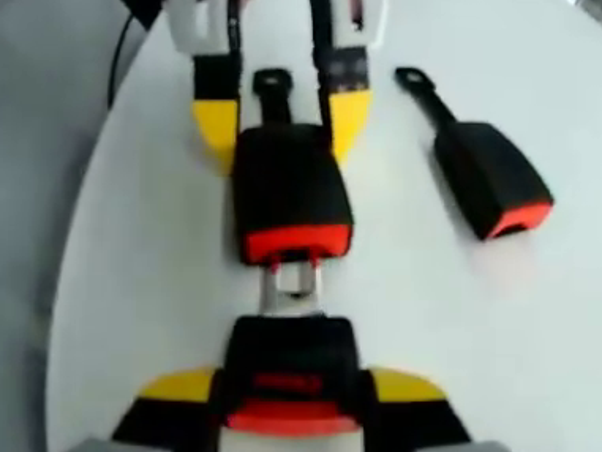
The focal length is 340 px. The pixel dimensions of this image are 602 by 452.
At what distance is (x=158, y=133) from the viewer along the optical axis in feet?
0.644

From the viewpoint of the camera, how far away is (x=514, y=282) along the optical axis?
5.99 inches

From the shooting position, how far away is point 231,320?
13.9 cm

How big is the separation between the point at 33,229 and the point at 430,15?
442mm

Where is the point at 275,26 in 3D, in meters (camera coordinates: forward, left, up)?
(0.277, 0.020, 0.190)

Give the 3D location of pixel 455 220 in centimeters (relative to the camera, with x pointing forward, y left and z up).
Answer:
(17.0, -8.5, 0.3)

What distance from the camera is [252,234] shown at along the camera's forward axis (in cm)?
12.9

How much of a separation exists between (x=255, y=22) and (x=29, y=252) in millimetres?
278

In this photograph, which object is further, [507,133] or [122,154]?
[507,133]

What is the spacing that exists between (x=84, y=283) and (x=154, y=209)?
55 mm

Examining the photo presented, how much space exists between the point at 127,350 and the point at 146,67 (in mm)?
230

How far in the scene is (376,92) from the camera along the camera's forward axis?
22.4cm

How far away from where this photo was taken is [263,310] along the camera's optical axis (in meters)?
0.140

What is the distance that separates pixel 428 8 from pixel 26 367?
20.25 inches

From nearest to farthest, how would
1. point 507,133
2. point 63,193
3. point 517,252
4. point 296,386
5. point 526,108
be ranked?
point 296,386
point 517,252
point 63,193
point 507,133
point 526,108

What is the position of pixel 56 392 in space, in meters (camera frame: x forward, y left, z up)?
(0.112, 0.114, -0.080)

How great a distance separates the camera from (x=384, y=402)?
0.084 metres

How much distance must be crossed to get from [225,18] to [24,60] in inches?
6.02

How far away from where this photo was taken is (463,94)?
0.234 metres

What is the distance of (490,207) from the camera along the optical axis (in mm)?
147

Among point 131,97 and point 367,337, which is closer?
point 367,337

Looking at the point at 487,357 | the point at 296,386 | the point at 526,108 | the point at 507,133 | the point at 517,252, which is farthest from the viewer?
the point at 526,108

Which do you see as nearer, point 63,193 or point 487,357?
point 487,357
